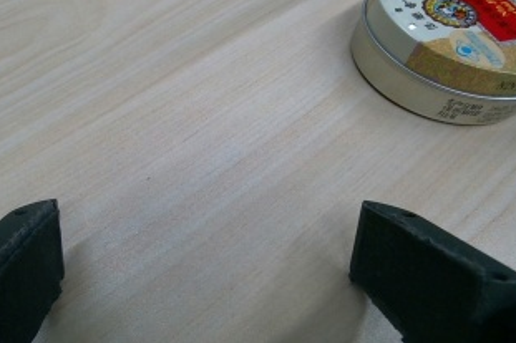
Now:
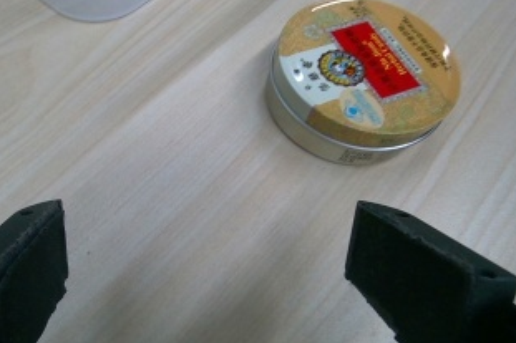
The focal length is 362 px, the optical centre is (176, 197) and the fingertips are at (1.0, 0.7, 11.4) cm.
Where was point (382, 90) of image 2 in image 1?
[500, 34]
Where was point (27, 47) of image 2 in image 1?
out of view
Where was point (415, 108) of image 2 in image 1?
out of view
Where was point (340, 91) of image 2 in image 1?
[449, 31]
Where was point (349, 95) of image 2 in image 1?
[461, 35]
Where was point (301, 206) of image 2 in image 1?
[390, 159]
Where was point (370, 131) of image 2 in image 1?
[489, 70]
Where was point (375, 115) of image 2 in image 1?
[494, 56]
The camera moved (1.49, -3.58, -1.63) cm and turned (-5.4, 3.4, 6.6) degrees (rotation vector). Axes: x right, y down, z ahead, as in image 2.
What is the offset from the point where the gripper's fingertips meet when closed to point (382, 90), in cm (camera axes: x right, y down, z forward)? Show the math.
Match in image 1: (500, 34)
Lens distortion: small
Without the rotation = (500, 34) rotated by (5.4, -3.4, -6.6) degrees = (456, -35)
Disparity in y = -35 - 90 = -125 px
Pixels from centre = -35 - 197 = -232 px
Depth = (focal length · move down - pixels from centre · move ahead) / disparity = (362 · (-3.58) - (-232) · (-1.63)) / (-125) = (-1295.96 - 378.16) / (-125) = -1674.12 / (-125) = 13.4 cm
Right of the camera = (x - centre x) · depth / focal length = (382 - 176) · 13.4 / 362 = 7.6 cm
Down from the camera = (y - centre y) · depth / focal length = (90 - 197) · 13.4 / 362 = -4.0 cm
From the fingertips = (right, down, depth) - fingertips = (7.6, -4.0, 13.4) - (1.0, 0.7, 11.4) = (6.6, -4.7, 2.0) cm
Is that point where the fingertips would close? no
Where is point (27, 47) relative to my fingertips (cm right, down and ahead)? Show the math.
Match in image 1: out of view, so can't triangulate
Depth ≈ 17.0 cm
Right of the camera = (x - centre x) · depth / focal length = (27 - 176) · 17.0 / 362 = -7.0 cm
Down from the camera = (y - centre y) · depth / focal length = (47 - 197) · 17.0 / 362 = -7.0 cm
From the fingertips = (right, down, depth) - fingertips = (-7.0, -7.0, 17.0) - (1.0, 0.7, 11.4) = (-8.0, -7.7, 5.6) cm
Is that point where the fingertips would close? no
